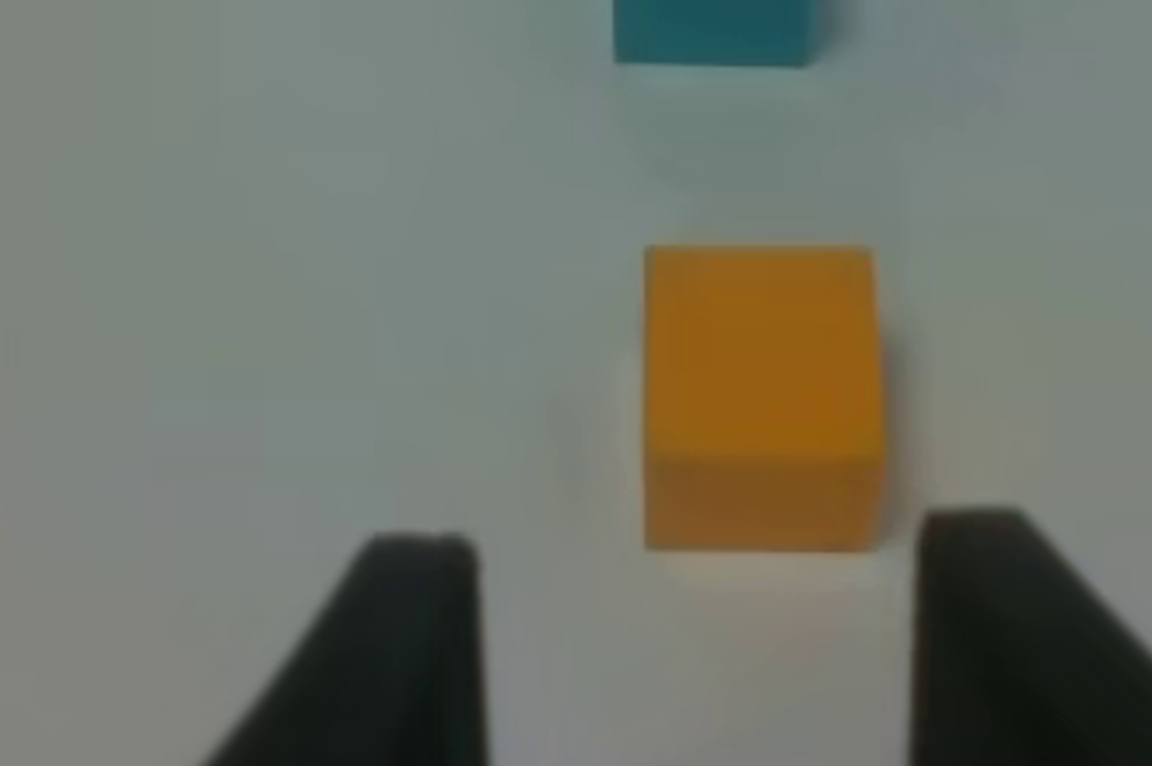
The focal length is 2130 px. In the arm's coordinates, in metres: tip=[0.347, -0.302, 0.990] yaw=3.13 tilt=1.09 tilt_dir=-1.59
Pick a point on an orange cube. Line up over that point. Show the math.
Orange cube: at (761, 393)
Where the gripper would land: below the image
Gap right in the image ≈ 0.032 m
Gap up in the image ≈ 0.131 m
Image right, in the arm's axes = (cos(yaw), sin(yaw)) = (cos(3.13), sin(3.13)) = (-1.000, 0.012)
Image up, in the arm's axes = (-sin(yaw), cos(yaw)) = (-0.012, -1.000)
Move = gap right × image right + gap up × image up = 0.032 × (-1.000, 0.012) + 0.131 × (-0.012, -1.000) = (-0.034, -0.131) m
Target = tip + move = (0.347, -0.302) + (-0.034, -0.131) = (0.313, -0.433) m
Distance to move = √((-0.034)² + (-0.131)²) = 0.135 m
Already lined up (within 0.02 m)? 0.135 ≥ 0.02, so no
